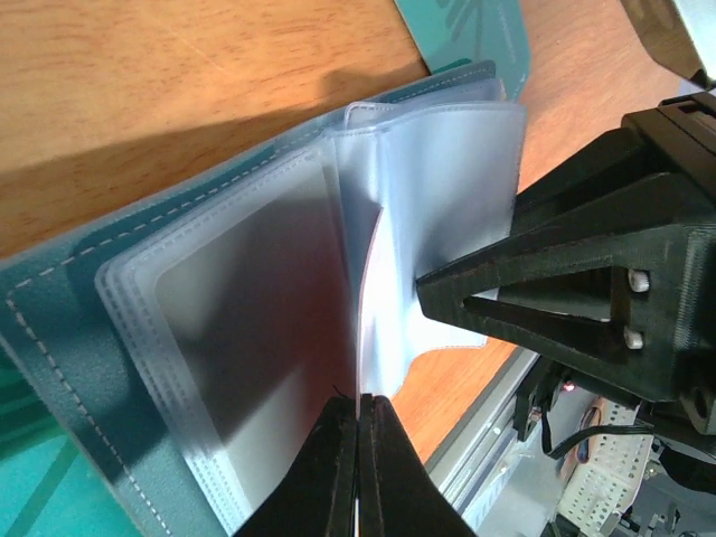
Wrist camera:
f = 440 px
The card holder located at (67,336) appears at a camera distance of 7.8 cm.
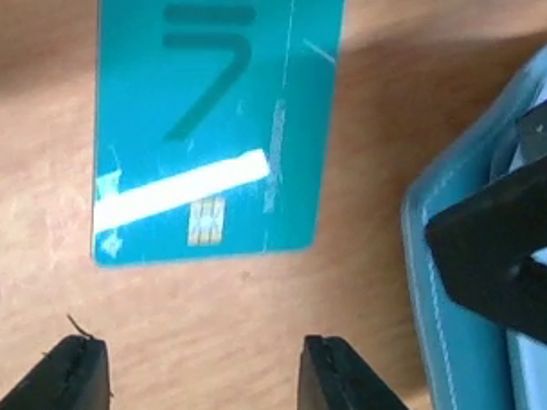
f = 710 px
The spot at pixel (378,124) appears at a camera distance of 17.0 cm.
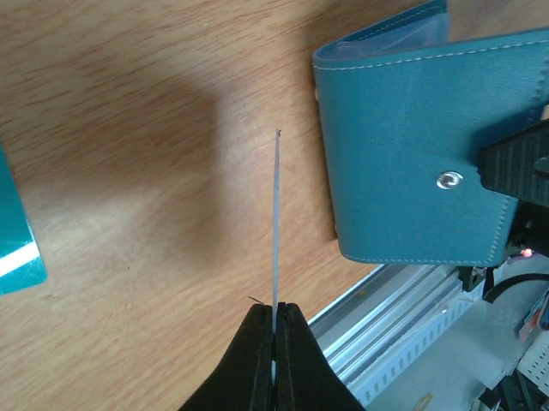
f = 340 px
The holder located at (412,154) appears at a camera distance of 12.9 cm.
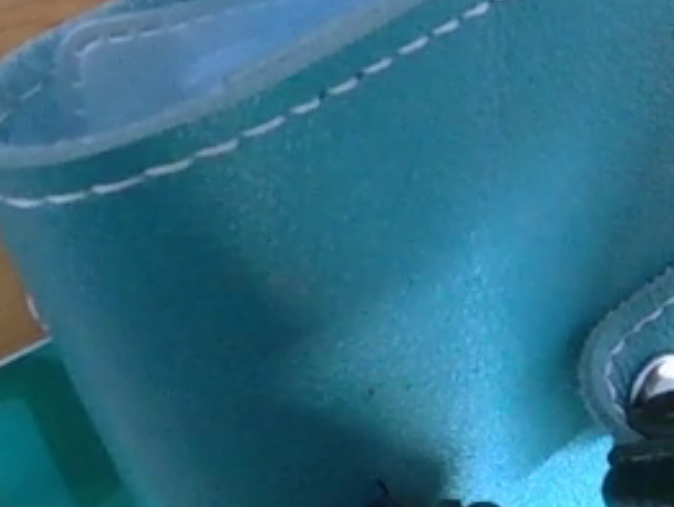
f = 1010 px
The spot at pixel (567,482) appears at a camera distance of 10.4 cm.
